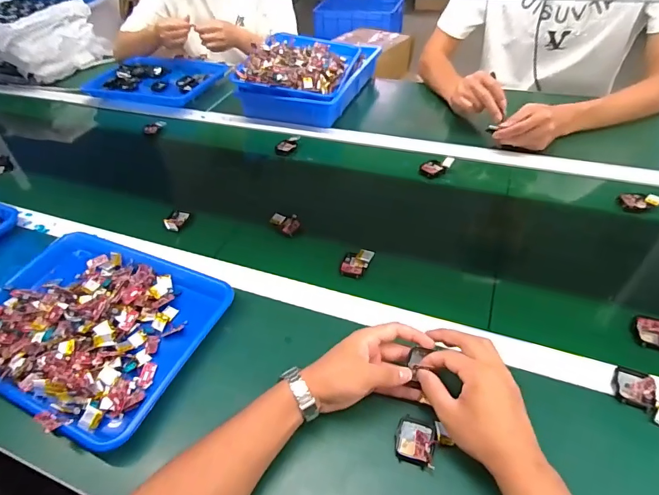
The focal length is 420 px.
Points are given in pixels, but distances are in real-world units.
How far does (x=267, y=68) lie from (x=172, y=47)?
0.353m

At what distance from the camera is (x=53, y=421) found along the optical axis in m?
0.416

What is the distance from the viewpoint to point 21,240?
0.685 m

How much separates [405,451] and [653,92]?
2.724ft

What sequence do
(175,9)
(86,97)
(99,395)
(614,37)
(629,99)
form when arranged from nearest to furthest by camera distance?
(99,395)
(629,99)
(614,37)
(86,97)
(175,9)

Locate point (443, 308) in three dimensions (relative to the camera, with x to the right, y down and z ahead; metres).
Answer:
(0.162, 0.088, 0.602)

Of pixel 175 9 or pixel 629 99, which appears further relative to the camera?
pixel 175 9

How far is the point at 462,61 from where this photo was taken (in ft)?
3.442

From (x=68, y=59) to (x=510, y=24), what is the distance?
1.118 m

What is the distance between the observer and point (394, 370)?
0.429 meters

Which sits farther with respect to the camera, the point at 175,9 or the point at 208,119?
the point at 175,9

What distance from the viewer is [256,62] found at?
93.6 centimetres

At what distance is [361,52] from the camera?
104.2cm

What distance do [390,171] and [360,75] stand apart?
30.8 centimetres

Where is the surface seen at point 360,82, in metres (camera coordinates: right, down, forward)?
(0.069, -0.382, 0.993)

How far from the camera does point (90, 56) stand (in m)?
1.148

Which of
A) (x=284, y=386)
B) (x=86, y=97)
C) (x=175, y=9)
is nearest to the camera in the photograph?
(x=284, y=386)

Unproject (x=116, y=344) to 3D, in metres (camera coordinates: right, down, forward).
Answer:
(-0.268, 0.122, 0.500)

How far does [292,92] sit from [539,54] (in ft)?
1.807

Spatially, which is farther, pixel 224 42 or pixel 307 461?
pixel 224 42

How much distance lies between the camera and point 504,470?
0.355 m

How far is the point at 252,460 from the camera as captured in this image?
1.248ft

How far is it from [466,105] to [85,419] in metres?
0.805
